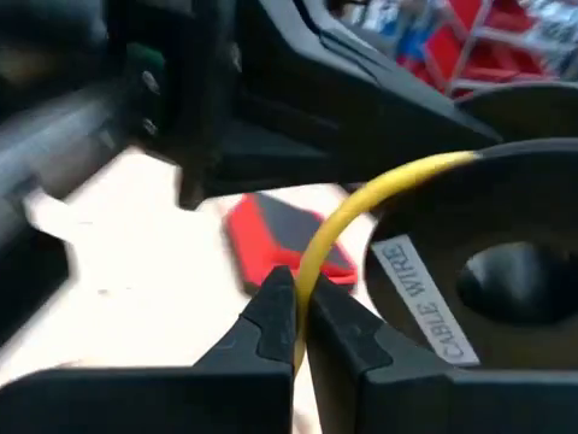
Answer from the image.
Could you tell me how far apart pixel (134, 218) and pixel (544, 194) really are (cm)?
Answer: 36.7 cm
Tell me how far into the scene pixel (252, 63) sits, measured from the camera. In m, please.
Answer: 0.094 m
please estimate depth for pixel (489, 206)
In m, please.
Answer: 0.088 m
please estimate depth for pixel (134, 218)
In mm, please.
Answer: 384 mm
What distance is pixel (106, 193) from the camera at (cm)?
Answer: 40.9 cm
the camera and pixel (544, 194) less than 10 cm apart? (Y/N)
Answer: Y
